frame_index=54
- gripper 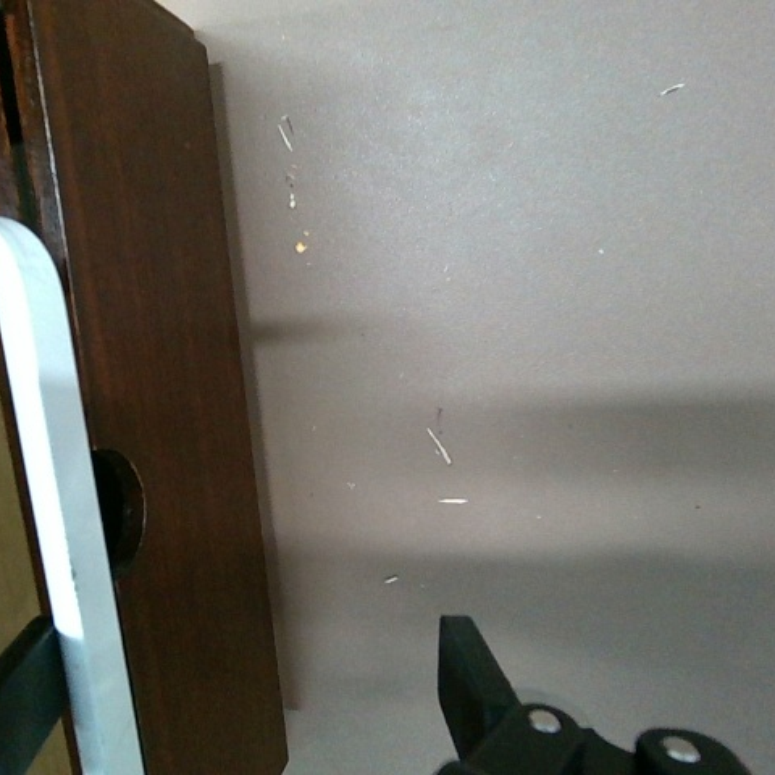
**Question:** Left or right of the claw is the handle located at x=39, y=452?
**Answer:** Left.

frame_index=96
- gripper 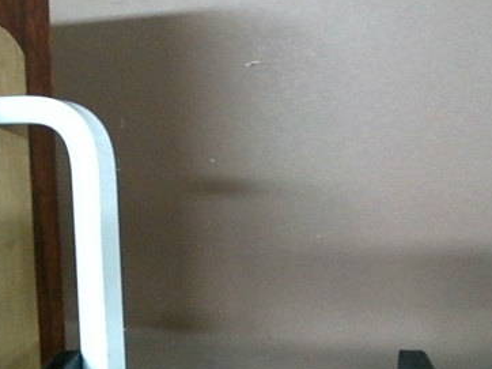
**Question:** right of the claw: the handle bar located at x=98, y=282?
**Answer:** No.

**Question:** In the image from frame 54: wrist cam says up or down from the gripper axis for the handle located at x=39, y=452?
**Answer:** Up.

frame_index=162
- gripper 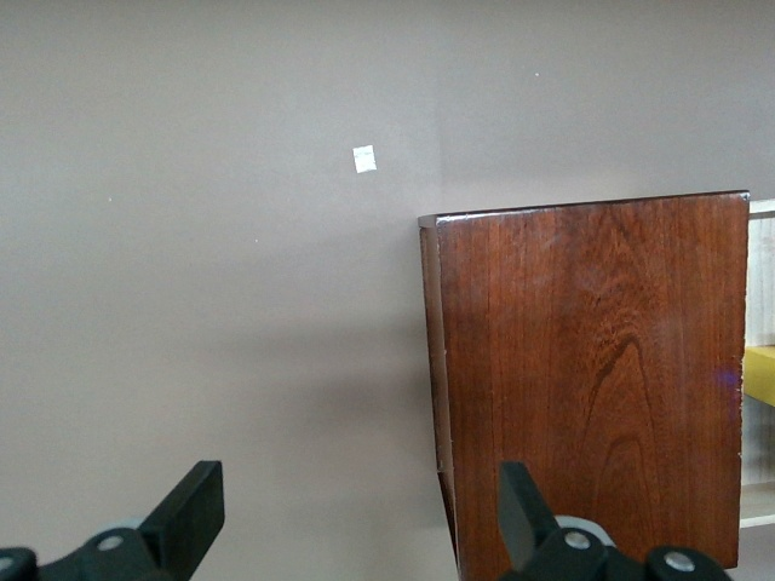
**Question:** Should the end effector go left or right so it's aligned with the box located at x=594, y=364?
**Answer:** Right.

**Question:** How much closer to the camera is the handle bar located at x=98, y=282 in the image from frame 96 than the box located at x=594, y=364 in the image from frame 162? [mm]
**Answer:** 253 mm.

